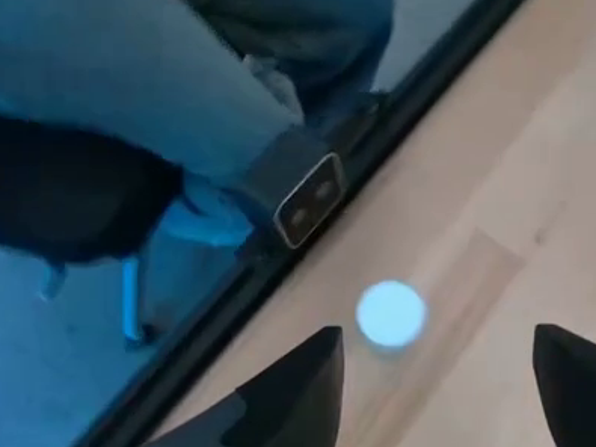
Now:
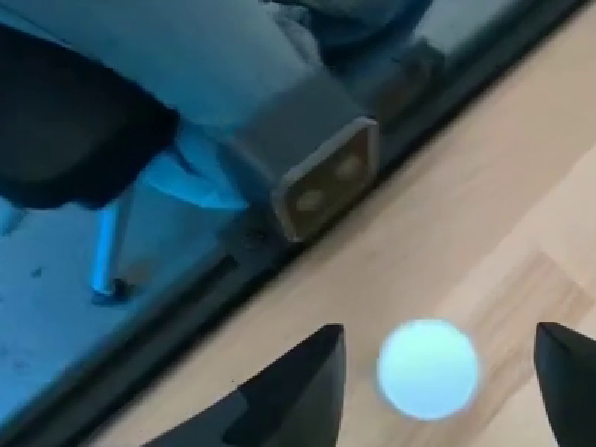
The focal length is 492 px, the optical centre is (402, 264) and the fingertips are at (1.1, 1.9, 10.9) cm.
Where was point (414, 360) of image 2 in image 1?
[386, 322]
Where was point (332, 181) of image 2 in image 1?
[314, 201]
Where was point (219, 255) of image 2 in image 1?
[238, 270]
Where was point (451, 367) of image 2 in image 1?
[417, 327]
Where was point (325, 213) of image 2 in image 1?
[312, 226]
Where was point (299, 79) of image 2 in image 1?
[281, 125]
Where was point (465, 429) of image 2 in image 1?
[429, 379]
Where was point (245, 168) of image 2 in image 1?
[251, 200]
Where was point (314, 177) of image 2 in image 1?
[300, 199]
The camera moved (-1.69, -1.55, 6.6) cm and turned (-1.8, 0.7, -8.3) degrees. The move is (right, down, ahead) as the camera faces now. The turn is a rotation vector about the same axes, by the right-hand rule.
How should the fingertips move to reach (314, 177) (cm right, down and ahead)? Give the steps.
Match in image 1: (300, 199)
Lens distortion: small, but the parallax is too slight for a reliable depth
Estimated depth ≈ 15.7 cm
Right of the camera = (x - centre x) * depth / focal length = (314 - 402) * 15.7 / 492 = -2.8 cm
Down from the camera = (y - centre y) * depth / focal length = (177 - 264) * 15.7 / 492 = -2.8 cm
From the fingertips = (right, down, depth) - fingertips = (-2.8, -2.8, 15.7) - (1.1, 1.9, 10.9) = (-3.9, -4.7, 4.8) cm
Between the fingers? no
